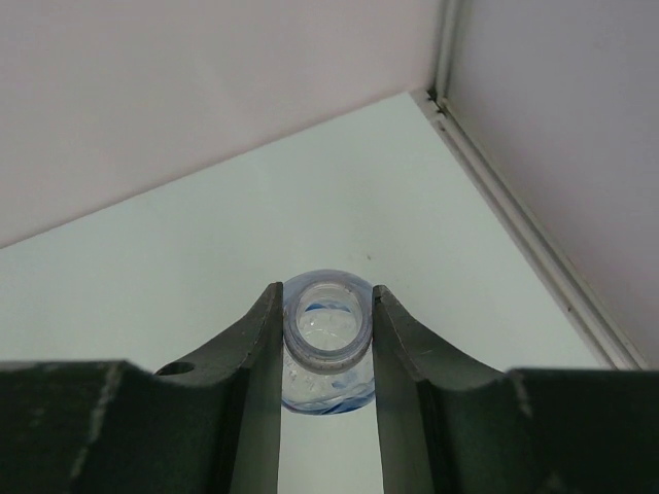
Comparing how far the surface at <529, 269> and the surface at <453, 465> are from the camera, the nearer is the surface at <453, 465>.
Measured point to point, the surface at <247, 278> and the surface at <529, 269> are 34.8 cm apart.
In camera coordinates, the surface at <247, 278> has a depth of 51.8 cm.
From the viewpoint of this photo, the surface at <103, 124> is 49.0 cm away.
